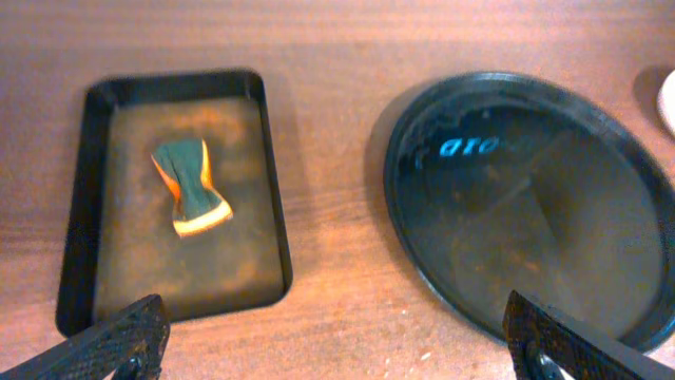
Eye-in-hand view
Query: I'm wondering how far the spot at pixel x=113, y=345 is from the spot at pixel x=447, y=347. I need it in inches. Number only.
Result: 12.6
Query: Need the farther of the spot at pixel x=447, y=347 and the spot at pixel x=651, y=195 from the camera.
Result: spot at pixel x=651, y=195
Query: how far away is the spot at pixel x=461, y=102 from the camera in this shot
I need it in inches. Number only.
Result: 18.2
